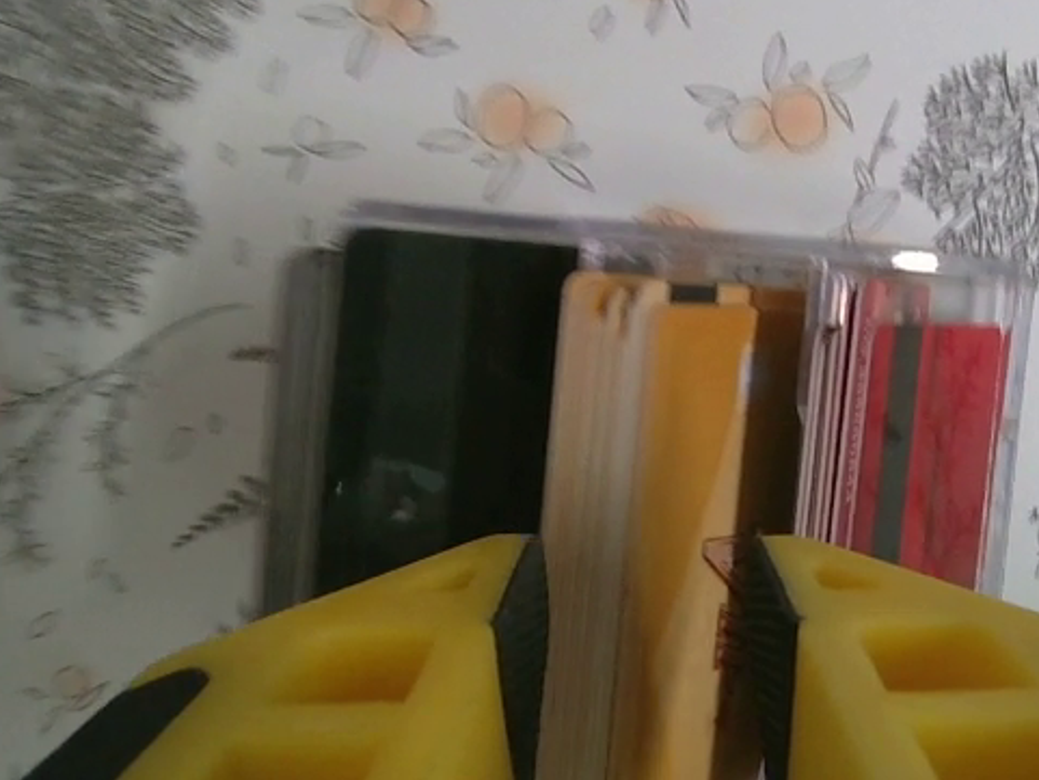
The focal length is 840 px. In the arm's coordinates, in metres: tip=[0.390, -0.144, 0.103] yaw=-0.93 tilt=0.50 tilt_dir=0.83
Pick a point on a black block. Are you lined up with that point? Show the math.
Black block: pixel (441, 398)
Spot straight below the gripper: (661, 528)
Gap right in the image ≈ -0.028 m
Gap up in the image ≈ 0.018 m
Image right, in the arm's axes = (cos(yaw), sin(yaw)) = (cos(-0.93), sin(-0.93)) = (0.598, -0.802)
Image up, in the arm's axes = (-sin(yaw), cos(yaw)) = (0.802, 0.598)
Move = gap right × image right + gap up × image up = -0.028 × (0.598, -0.802) + 0.018 × (0.802, 0.598) = (-0.002, 0.033) m
Target = tip + move = (0.390, -0.144) + (-0.002, 0.033) = (0.388, -0.111) m
Length of the move = √((-0.002)² + 0.033²) = 0.033 m
Lined up (within 0.02 m)? 0.033 ≥ 0.02, so no
